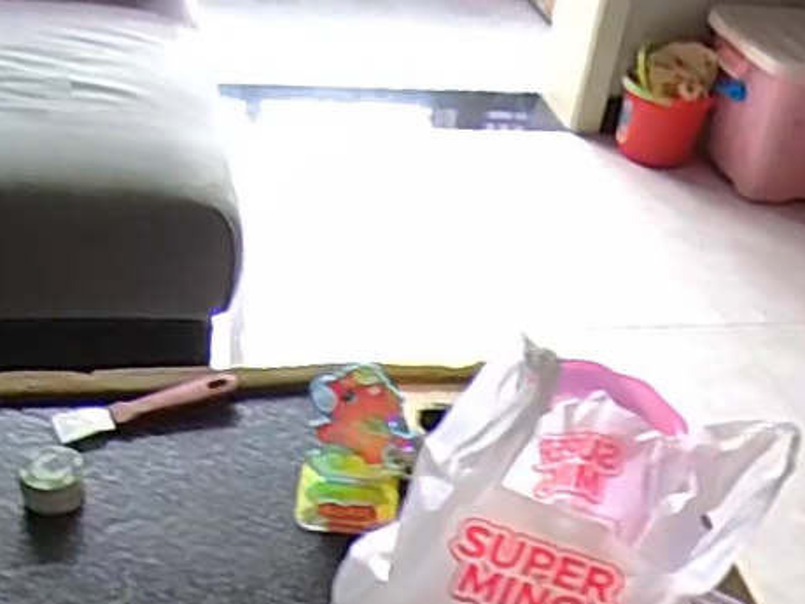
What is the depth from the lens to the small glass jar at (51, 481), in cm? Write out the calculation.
Edges: (52, 445), (52, 516)
Physical size across the view ≈ 5.5 cm
Size in pixels = 516 - 445 = 71 px
Focal length ≈ 1030 px
Depth = focal length · physical size / size in pixels = 1030 · 5.5 / 71 = 79.8 cm
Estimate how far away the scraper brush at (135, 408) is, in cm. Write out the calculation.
Edges: (54, 433), (234, 374)
Physical size across the view ≈ 16.7 cm
Size in pixels = √((234 - 54)² + (433 - 374)²) = 189 px
Depth = focal length · physical size / size in pixels = 1030 · 16.7 / 189 = 91.0 cm
